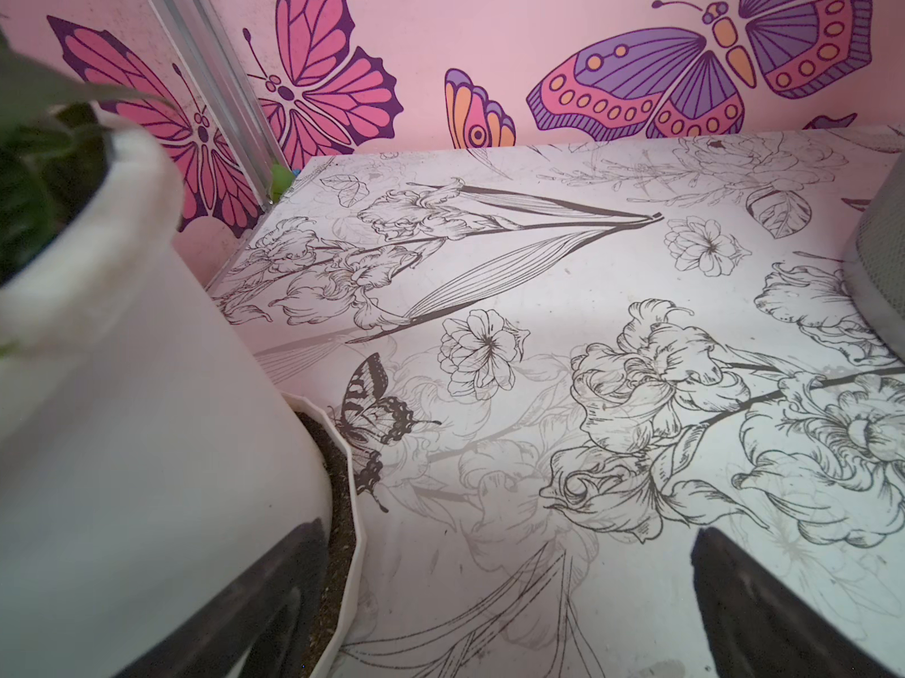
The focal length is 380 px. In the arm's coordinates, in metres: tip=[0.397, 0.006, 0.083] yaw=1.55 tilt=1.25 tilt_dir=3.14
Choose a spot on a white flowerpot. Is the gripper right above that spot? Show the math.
White flowerpot: pixel (155, 464)
Going straight down, the gripper lands at: (521, 612)
Gap right in the image ≈ -0.075 m
Gap up in the image ≈ 0.007 m
Image right, in the arm's axes = (cos(yaw), sin(yaw)) = (cos(1.55), sin(1.55)) = (0.021, 1.000)
Image up, in the arm's axes = (-sin(yaw), cos(yaw)) = (-1.000, 0.021)
Move = gap right × image right + gap up × image up = -0.075 × (0.021, 1.000) + 0.007 × (-1.000, 0.021) = (-0.009, -0.075) m
Target = tip + move = (0.397, 0.006) + (-0.009, -0.075) = (0.388, -0.069) m
Distance to move = √((-0.009)² + (-0.075)²) = 0.076 m
Lined up (within 0.02 m)? 0.076 ≥ 0.02, so no
